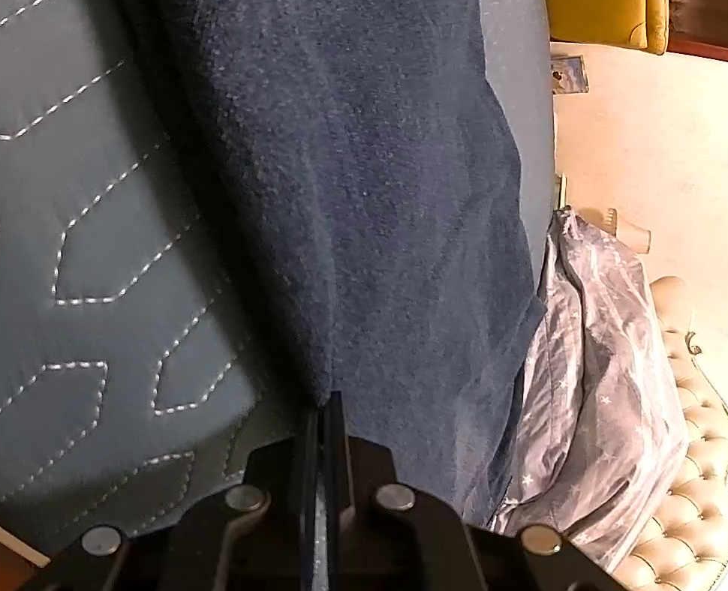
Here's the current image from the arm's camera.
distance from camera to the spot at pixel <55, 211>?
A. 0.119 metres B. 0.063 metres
B. 0.063 metres
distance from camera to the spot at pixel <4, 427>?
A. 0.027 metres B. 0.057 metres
B. 0.057 metres
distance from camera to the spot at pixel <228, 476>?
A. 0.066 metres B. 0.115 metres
B. 0.115 metres
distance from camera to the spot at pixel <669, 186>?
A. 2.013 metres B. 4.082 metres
A. 2.013 metres
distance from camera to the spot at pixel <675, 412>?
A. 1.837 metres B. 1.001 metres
B. 1.001 metres
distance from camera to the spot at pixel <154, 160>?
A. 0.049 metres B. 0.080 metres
B. 0.080 metres
